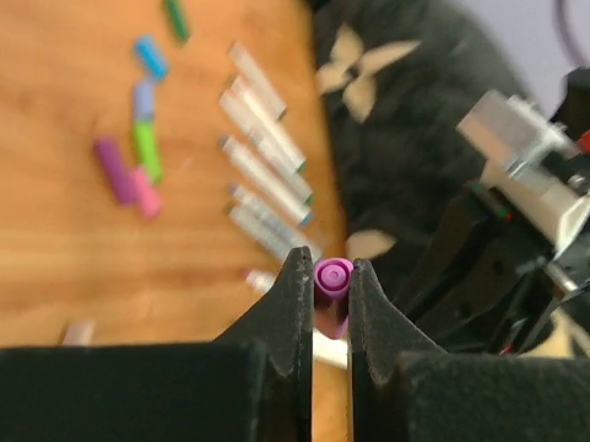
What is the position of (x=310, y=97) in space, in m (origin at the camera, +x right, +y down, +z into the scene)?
(0.020, -0.148, 0.572)

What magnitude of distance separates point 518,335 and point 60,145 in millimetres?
281

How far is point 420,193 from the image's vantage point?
1.529ft

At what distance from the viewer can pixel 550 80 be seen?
0.738 meters

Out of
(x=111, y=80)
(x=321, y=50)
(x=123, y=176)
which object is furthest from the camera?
(x=321, y=50)

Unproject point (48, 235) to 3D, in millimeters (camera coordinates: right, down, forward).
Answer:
(-126, 7, 256)

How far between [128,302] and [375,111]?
36.1 centimetres

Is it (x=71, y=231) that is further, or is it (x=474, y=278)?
(x=71, y=231)

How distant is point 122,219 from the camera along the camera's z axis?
29.5 cm

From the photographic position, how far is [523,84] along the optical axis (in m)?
0.579

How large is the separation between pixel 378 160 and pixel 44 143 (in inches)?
13.01

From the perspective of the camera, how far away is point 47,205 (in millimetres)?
261

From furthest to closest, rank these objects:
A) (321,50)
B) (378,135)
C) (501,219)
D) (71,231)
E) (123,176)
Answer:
(321,50) → (378,135) → (123,176) → (71,231) → (501,219)

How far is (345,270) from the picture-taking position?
0.138 m

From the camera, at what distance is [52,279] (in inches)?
9.80

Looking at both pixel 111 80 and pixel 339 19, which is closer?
pixel 111 80

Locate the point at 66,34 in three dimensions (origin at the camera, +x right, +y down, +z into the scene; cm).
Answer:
(-14.7, -12.0, 31.6)

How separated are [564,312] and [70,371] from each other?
43.8cm

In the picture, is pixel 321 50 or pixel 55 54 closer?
pixel 55 54

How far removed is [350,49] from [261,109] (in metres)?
0.199

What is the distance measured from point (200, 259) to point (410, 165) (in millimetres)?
251

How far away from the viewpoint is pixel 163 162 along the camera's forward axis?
0.340 meters

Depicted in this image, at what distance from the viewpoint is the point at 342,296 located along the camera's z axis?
5.27 inches
